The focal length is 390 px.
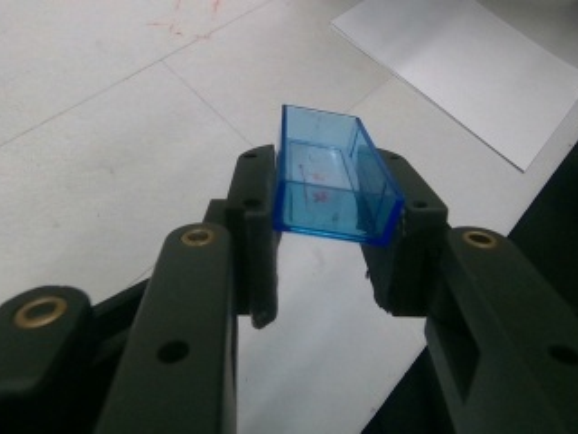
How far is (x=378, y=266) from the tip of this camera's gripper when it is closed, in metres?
0.026

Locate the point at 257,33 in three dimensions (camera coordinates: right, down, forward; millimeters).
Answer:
(-19, -111, 238)

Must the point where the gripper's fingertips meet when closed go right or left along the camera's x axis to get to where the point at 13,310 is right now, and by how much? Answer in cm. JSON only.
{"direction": "left", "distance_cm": 4.9}

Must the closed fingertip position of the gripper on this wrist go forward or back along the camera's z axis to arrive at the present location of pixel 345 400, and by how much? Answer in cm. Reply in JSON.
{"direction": "forward", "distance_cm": 5.0}

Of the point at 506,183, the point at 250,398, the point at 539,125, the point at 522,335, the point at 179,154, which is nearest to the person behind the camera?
the point at 522,335

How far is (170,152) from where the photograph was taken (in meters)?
0.194

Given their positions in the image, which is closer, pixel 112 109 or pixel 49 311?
pixel 49 311

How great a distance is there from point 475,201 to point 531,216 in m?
0.037

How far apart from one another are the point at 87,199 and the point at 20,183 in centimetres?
3.0

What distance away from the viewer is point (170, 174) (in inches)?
7.43

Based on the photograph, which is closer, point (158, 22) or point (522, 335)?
point (522, 335)

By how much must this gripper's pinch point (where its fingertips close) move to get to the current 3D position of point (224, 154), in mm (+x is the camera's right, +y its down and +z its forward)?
(-38, -27, 90)

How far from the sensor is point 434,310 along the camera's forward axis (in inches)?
3.38

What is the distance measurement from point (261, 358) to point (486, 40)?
254 millimetres

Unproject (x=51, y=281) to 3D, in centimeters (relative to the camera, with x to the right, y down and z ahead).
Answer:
(-9.7, 2.6, 15.9)

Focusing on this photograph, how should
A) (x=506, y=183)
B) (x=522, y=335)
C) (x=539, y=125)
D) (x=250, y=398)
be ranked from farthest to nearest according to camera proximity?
(x=539, y=125), (x=506, y=183), (x=250, y=398), (x=522, y=335)

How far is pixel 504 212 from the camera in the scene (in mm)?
209

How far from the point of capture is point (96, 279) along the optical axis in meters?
0.163

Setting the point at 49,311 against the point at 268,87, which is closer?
the point at 49,311

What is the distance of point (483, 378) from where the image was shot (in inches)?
2.43

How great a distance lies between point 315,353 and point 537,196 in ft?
0.517

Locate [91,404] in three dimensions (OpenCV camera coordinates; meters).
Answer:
(-0.032, 0.030, 0.063)

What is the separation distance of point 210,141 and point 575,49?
269 mm

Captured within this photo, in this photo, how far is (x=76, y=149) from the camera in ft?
0.612

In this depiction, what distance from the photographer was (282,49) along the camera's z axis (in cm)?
23.5

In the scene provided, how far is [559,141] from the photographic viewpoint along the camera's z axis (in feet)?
0.778

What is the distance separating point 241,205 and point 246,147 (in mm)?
122
